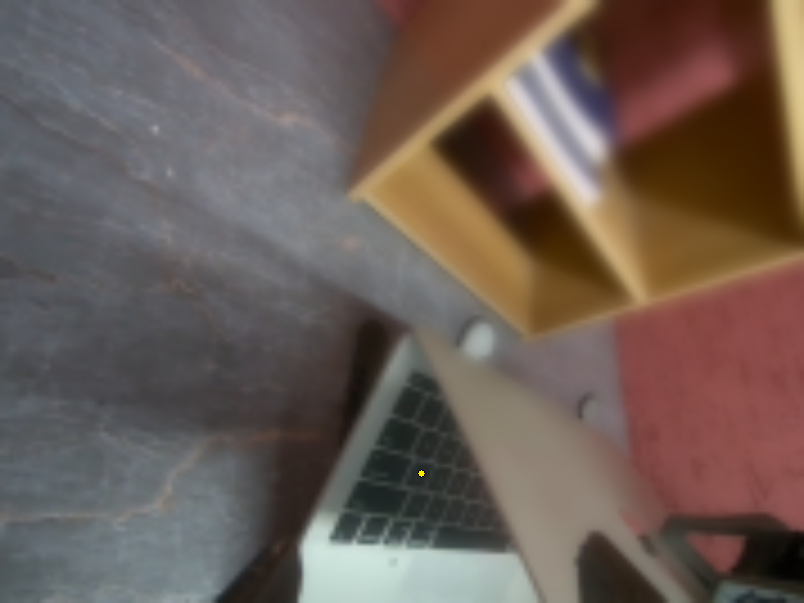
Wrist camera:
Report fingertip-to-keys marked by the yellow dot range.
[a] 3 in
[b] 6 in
b
